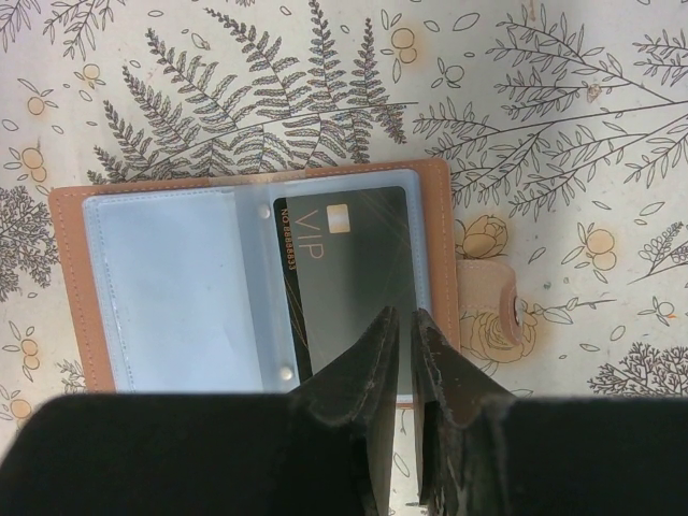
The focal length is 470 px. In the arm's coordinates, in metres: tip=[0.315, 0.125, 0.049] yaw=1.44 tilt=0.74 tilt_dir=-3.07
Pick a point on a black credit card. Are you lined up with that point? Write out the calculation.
Black credit card: at (340, 228)
Where the gripper would land, going straight down: (421, 295)
Gap right in the picture ≈ -0.032 m
Gap up in the picture ≈ 0.026 m
Picture right, in the arm's axes = (cos(yaw), sin(yaw)) = (cos(1.44), sin(1.44)) = (0.130, 0.991)
Picture up, in the arm's axes = (-sin(yaw), cos(yaw)) = (-0.991, 0.130)
Move = gap right × picture right + gap up × picture up = -0.032 × (0.130, 0.991) + 0.026 × (-0.991, 0.130) = (-0.030, -0.028) m
Goal = tip + move = (0.315, 0.125) + (-0.030, -0.028) = (0.285, 0.097) m
Distance to move = √((-0.030)² + (-0.028)²) = 0.041 m
Lined up (within 0.02 m)? 0.041 ≥ 0.02, so no
